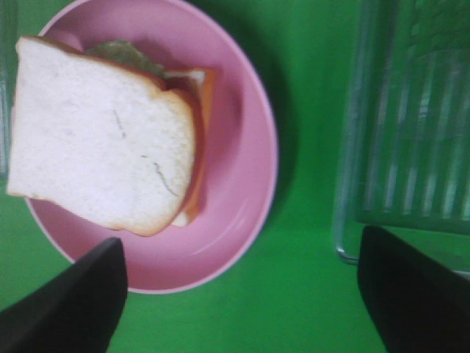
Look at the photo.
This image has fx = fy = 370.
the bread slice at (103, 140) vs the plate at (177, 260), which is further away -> plate
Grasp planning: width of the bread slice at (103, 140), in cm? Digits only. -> 12.0
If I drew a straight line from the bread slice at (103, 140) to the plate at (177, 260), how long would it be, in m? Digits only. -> 0.110
